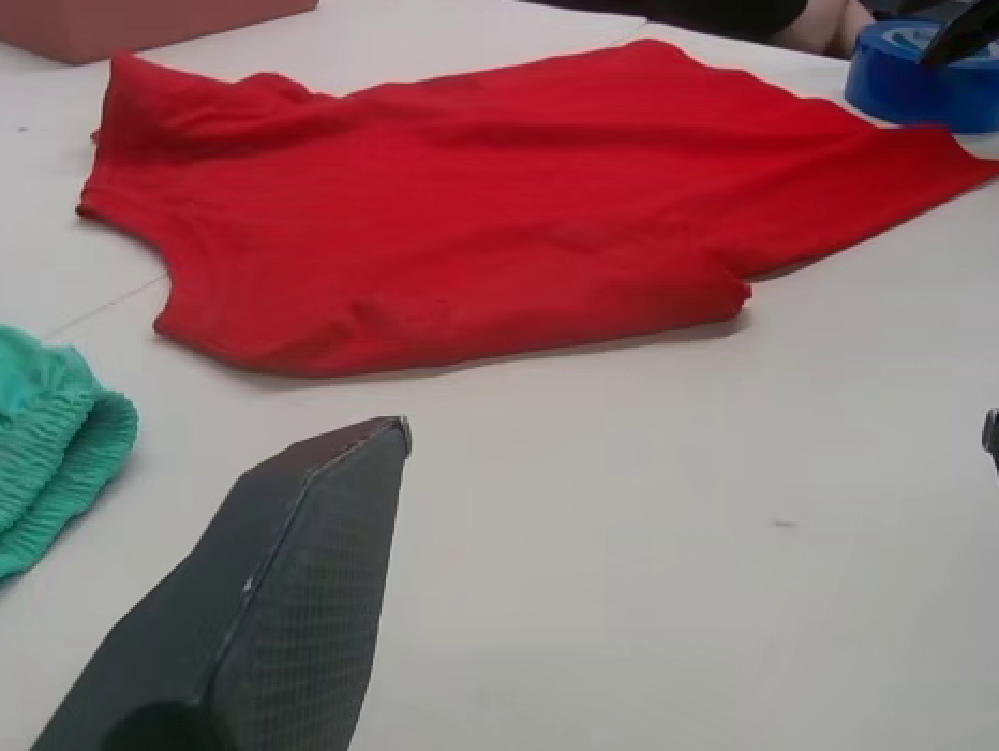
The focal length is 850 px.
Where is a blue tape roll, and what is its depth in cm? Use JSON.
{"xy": [970, 95], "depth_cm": 54.1}
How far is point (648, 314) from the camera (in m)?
0.34
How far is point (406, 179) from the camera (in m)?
0.45
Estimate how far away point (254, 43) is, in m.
0.66
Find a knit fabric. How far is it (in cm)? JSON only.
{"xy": [597, 196], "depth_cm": 44.1}
